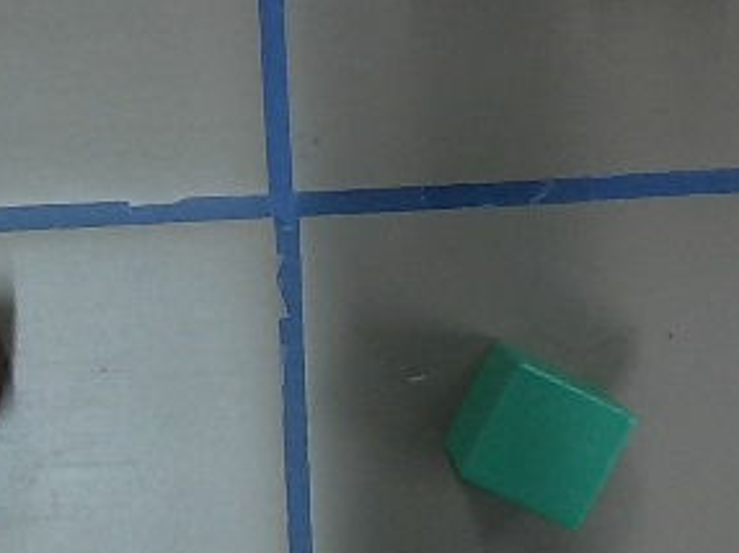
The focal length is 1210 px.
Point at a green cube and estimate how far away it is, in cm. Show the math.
Location: (538, 438)
Edges: (466, 402), (609, 474)
Apparent size = √((609 − 466)² + (474 − 402)²) = 160 px
Actual size ≈ 6.0 cm
Distance from the camera = focal length × actual size ÷ apparent size = 1210 × 6.0 ÷ 160 = 45.4 cm
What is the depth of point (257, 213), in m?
0.488
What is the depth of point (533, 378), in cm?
44.6
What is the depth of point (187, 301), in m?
0.497
